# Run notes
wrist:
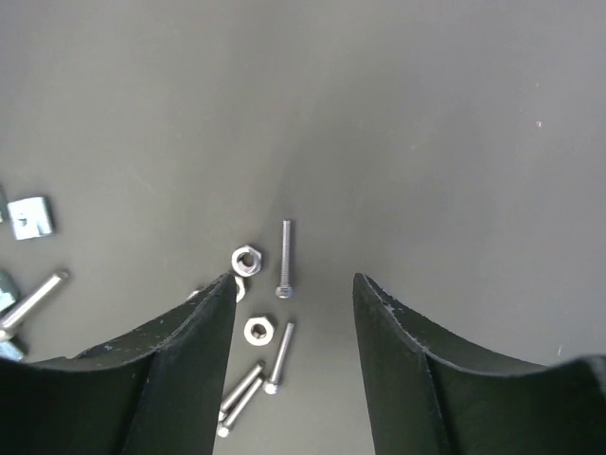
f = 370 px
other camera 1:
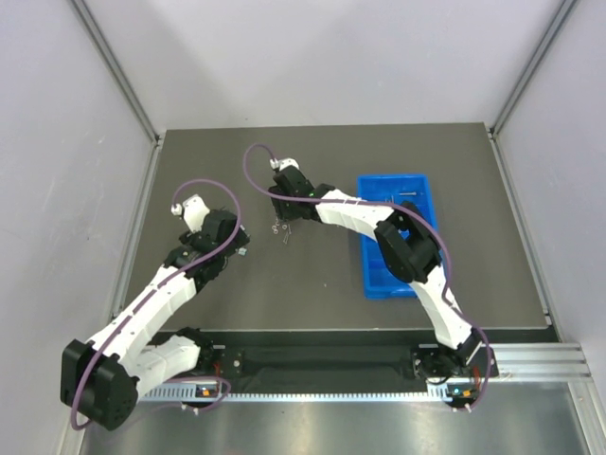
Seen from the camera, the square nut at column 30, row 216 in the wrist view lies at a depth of 0.180 metres.
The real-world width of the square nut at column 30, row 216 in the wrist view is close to 0.020 metres.
